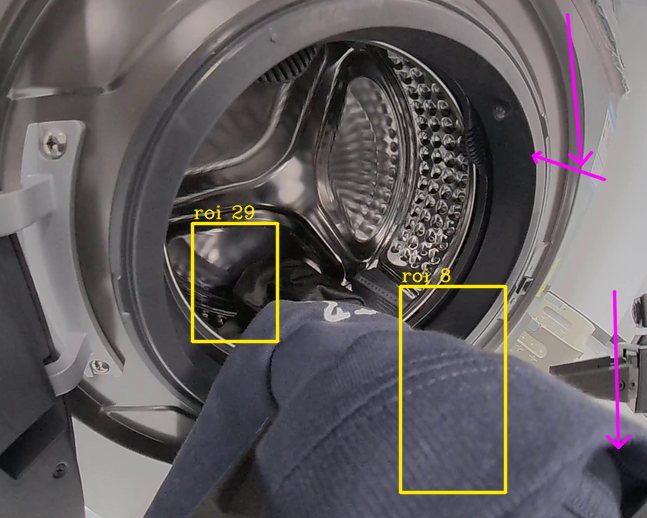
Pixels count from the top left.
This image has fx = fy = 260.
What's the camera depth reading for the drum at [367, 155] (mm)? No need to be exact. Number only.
426
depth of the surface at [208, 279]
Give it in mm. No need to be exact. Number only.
419
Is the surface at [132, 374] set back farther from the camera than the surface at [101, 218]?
Yes
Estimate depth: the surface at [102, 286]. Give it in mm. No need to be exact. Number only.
90
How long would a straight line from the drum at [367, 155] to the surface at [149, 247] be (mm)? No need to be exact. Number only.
402
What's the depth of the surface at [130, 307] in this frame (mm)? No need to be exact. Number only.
98
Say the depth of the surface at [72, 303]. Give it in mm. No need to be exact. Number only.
84
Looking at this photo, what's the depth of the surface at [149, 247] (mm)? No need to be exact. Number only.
91
